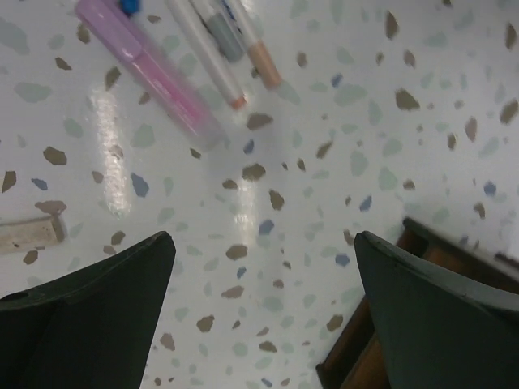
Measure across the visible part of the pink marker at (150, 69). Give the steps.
True size ≈ 2.3 cm
Opposite edges: (139, 80), (163, 58)
Size in pixels = sqrt((163 - 139)^2 + (80 - 58)^2) = 33 px
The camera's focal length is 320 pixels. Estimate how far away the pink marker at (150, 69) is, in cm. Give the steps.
Distance = focal length * true size / size in pixels = 320 * 2.3 / 33 = 22.3 cm
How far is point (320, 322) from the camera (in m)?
0.317
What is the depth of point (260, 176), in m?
0.260
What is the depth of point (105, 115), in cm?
22.6
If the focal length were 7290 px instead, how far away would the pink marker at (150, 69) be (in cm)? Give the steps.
Distance = focal length * true size / size in pixels = 7290 * 2.3 / 33 = 508.1 cm
